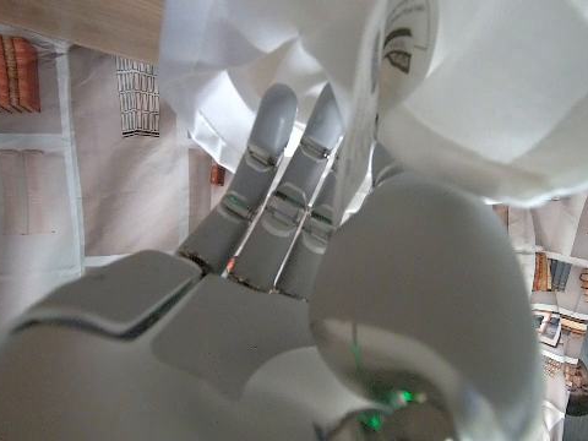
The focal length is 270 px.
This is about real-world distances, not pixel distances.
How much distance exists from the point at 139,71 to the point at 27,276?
0.389m

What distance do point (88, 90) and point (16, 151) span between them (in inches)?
5.83

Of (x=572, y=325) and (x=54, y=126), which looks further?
(x=572, y=325)

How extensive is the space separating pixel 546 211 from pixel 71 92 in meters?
1.202

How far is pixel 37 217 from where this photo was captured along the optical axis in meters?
0.520

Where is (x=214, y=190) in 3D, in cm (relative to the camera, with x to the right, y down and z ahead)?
(-15.2, -5.4, 55.7)

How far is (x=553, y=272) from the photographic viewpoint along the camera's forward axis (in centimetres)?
77.7

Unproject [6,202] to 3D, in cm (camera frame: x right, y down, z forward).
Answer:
(-47.8, -2.6, 51.1)

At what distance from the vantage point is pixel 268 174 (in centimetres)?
10.8

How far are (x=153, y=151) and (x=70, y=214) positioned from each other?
0.581ft

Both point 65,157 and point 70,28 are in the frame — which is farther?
point 65,157

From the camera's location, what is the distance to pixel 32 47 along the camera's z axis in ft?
1.611

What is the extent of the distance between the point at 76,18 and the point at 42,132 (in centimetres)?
20.9

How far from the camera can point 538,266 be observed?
755mm

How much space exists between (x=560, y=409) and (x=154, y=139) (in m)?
1.386

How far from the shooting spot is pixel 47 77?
49.9 cm

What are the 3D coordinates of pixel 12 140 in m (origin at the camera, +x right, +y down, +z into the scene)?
(-0.457, -0.121, 0.502)

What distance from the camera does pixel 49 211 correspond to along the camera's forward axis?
522 millimetres

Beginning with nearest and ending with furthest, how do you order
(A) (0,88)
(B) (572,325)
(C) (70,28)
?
(C) (70,28) → (A) (0,88) → (B) (572,325)

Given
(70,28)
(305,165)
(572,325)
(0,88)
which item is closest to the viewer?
(305,165)

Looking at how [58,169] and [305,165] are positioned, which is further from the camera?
[58,169]

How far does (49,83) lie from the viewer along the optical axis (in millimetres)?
500

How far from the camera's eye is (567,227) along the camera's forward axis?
2.514ft
